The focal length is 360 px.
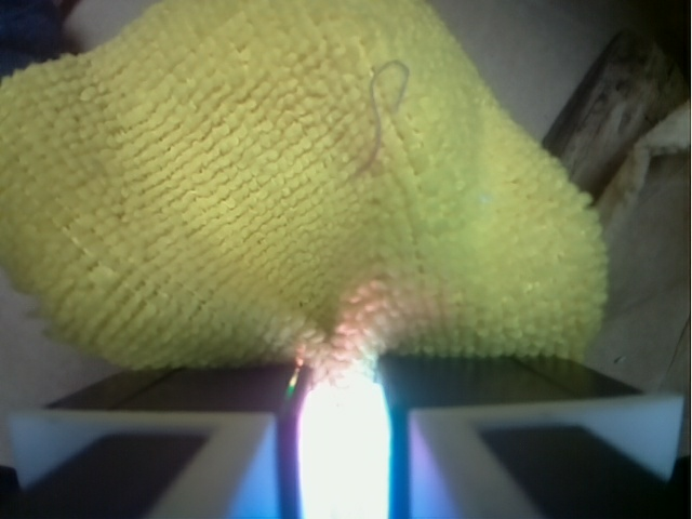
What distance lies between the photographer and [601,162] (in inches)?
2.98

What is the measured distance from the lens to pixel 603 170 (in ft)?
0.25

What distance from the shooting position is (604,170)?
76 mm

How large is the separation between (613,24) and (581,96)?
25mm

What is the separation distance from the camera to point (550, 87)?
0.272 feet

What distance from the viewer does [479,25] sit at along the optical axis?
0.08m

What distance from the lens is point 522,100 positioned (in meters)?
0.08

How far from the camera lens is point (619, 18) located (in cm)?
8.0

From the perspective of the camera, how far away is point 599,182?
0.08m

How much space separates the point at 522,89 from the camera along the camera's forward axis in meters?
0.08

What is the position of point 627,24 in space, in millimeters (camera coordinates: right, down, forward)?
(77, -62, 80)

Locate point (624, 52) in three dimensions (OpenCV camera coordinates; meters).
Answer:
(0.072, -0.052, 0.077)

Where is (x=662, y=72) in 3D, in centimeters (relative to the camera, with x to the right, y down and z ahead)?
(7.9, -4.5, 7.3)
